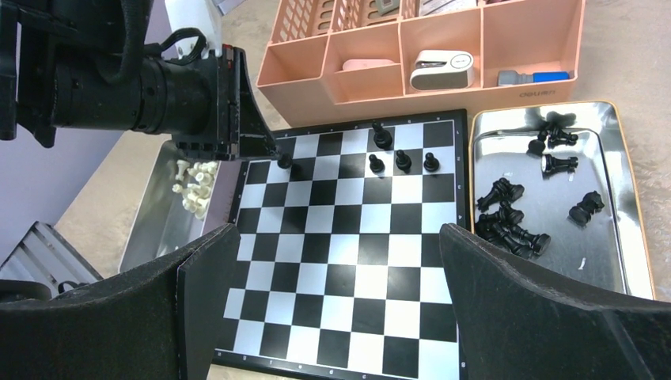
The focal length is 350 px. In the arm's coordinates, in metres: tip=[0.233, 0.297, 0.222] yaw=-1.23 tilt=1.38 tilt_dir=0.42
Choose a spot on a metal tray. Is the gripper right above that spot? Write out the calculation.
Metal tray: pixel (607, 243)
Spot straight below the gripper: (416, 303)
Gap right in the picture ≈ 0.164 m
Gap up in the picture ≈ 0.041 m
Picture right, in the arm's axes = (cos(yaw), sin(yaw)) = (cos(-1.23), sin(-1.23)) = (0.334, -0.942)
Picture up, in the arm's axes = (-sin(yaw), cos(yaw)) = (0.942, 0.334)
Move = gap right × picture right + gap up × picture up = 0.164 × (0.334, -0.942) + 0.041 × (0.942, 0.334) = (0.093, -0.141) m
Goal = tip + move = (0.233, 0.297) + (0.093, -0.141) = (0.326, 0.156) m
Length of the move = √(0.093² + (-0.141)²) = 0.169 m
Lined up (within 0.02 m)? 0.169 ≥ 0.02, so no
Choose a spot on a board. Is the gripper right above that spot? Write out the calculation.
Board: pixel (339, 313)
Spot straight below the gripper: (416, 303)
Gap right in the picture ≈ -0.075 m
Gap up in the picture ≈ -0.004 m
Picture right, in the arm's axes = (cos(yaw), sin(yaw)) = (cos(-1.23), sin(-1.23)) = (0.334, -0.942)
Picture up, in the arm's axes = (-sin(yaw), cos(yaw)) = (0.942, 0.334)
Move = gap right × picture right + gap up × picture up = -0.075 × (0.334, -0.942) + (-0.004) × (0.942, 0.334) = (-0.029, 0.069) m
Goal = tip + move = (0.233, 0.297) + (-0.029, 0.069) = (0.204, 0.366) m
Length of the move = √((-0.029)² + 0.069²) = 0.075 m
Lined up (within 0.02 m)? 0.075 ≥ 0.02, so no
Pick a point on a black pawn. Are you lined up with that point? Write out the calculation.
Black pawn: pixel (432, 164)
Spot straight below the gripper: (416, 303)
Gap right in the picture ≈ 0.032 m
Gap up in the picture ≈ 0.134 m
Picture right, in the arm's axes = (cos(yaw), sin(yaw)) = (cos(-1.23), sin(-1.23)) = (0.334, -0.942)
Picture up, in the arm's axes = (-sin(yaw), cos(yaw)) = (0.942, 0.334)
Move = gap right × picture right + gap up × picture up = 0.032 × (0.334, -0.942) + 0.134 × (0.942, 0.334) = (0.137, 0.015) m
Goal = tip + move = (0.233, 0.297) + (0.137, 0.015) = (0.370, 0.312) m
Length of the move = √(0.137² + 0.015²) = 0.138 m
Lined up (within 0.02 m)? 0.138 ≥ 0.02, so no
